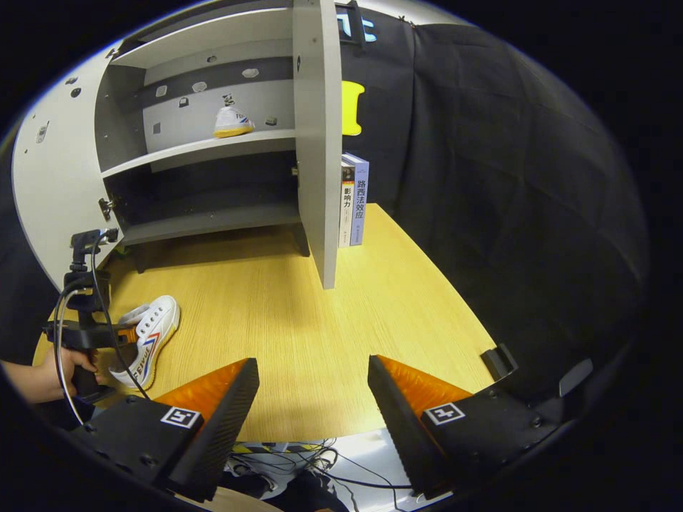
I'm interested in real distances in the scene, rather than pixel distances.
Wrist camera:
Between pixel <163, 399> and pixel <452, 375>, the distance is 404 millimetres.
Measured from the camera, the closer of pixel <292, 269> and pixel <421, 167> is pixel <292, 269>.
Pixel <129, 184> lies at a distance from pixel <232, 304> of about 489 millimetres.
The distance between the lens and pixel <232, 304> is 406 millimetres.
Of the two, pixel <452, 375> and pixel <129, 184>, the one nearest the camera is pixel <452, 375>.
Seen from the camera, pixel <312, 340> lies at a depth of 360 millimetres.
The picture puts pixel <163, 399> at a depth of 61 millimetres.
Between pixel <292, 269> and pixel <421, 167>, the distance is 812 millimetres.
